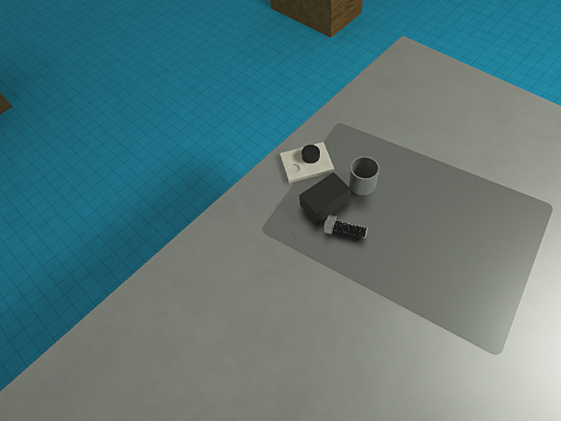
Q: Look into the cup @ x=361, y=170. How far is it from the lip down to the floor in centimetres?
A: about 4.6cm
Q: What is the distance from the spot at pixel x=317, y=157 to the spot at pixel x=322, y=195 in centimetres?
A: about 9.3cm
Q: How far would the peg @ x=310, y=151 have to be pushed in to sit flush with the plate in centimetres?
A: about 1.4cm
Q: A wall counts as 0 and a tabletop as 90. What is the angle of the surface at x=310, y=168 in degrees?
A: about 90 degrees
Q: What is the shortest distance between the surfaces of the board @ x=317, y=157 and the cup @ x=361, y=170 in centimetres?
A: about 3.4cm
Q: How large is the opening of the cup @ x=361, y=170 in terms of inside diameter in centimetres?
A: about 4.3cm
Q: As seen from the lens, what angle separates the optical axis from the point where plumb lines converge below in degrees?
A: about 31 degrees
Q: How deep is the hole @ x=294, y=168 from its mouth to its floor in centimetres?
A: about 0.3cm
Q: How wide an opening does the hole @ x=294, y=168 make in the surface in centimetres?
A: about 2.1cm
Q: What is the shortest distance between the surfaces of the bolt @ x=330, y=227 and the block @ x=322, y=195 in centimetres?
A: about 0.8cm
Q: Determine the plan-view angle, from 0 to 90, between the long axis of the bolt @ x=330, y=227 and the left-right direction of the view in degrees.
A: about 19 degrees
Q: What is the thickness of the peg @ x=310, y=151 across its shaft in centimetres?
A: about 3.3cm
